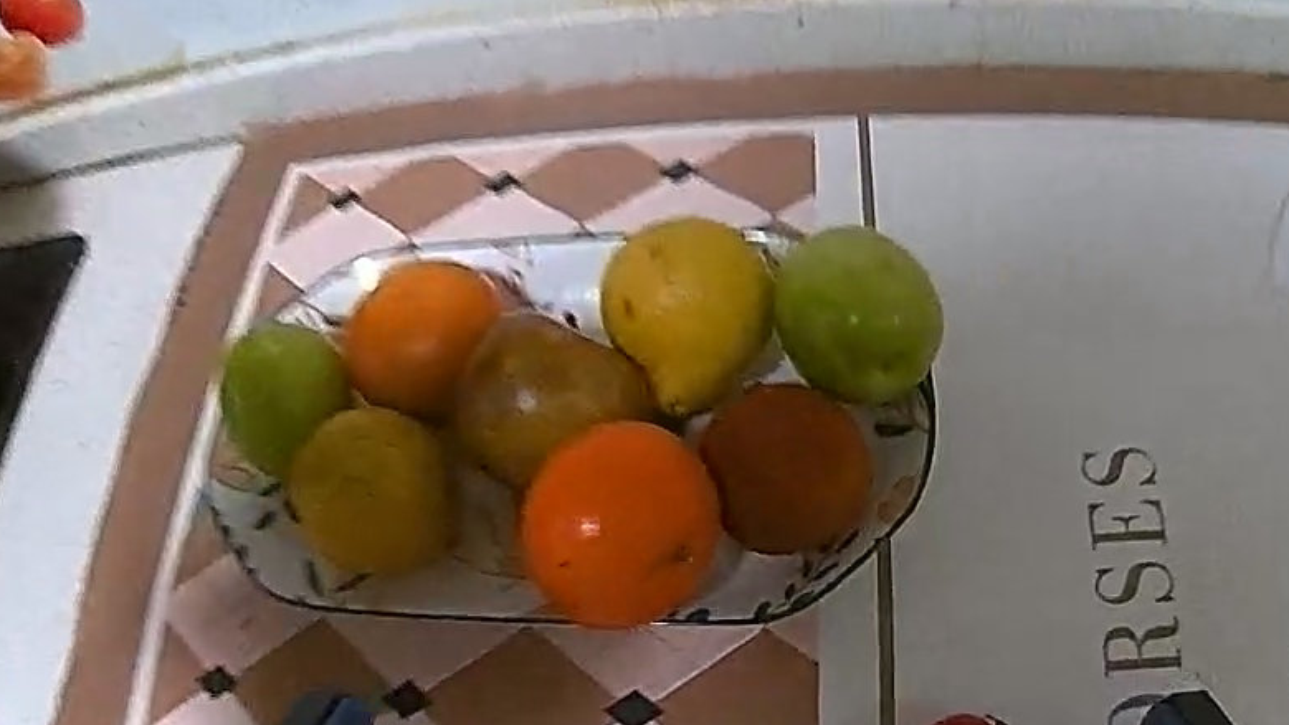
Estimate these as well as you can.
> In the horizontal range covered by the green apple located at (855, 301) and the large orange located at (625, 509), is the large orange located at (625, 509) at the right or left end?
left
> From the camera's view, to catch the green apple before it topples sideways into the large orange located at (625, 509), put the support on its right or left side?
left
